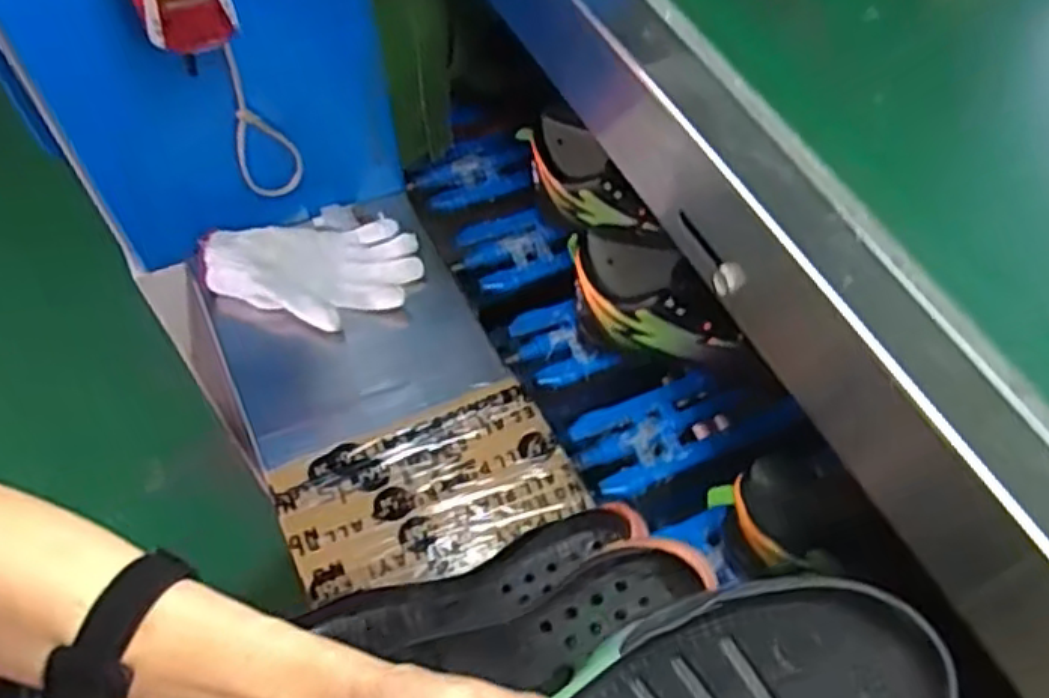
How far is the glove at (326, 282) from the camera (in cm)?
82.9
